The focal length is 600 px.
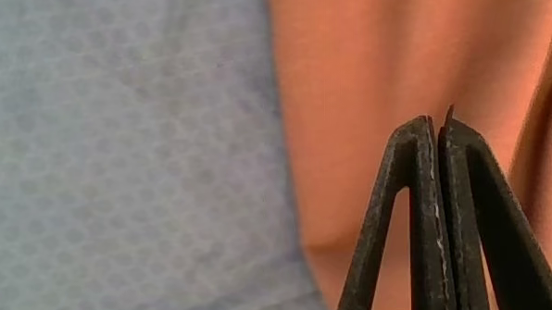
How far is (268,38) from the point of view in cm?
24.1

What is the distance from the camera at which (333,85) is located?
0.780 feet

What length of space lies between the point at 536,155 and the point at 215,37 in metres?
0.15

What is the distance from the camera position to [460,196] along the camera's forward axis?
0.334 feet

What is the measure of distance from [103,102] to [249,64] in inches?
2.15

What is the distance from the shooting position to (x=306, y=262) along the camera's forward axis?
0.855 ft

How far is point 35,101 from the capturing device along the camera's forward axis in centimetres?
22.7

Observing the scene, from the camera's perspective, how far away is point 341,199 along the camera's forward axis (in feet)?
0.81

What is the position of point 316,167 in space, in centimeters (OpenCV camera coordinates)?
(1.7, 0.5, 24.4)

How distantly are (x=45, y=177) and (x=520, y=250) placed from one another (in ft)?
0.61

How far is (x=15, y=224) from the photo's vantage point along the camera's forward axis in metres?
0.23

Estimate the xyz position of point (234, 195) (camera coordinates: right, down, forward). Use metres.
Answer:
(-0.015, 0.016, 0.249)

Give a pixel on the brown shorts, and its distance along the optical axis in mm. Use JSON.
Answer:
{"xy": [530, 49], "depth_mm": 226}

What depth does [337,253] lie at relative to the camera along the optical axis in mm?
251

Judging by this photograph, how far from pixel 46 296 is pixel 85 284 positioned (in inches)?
0.55
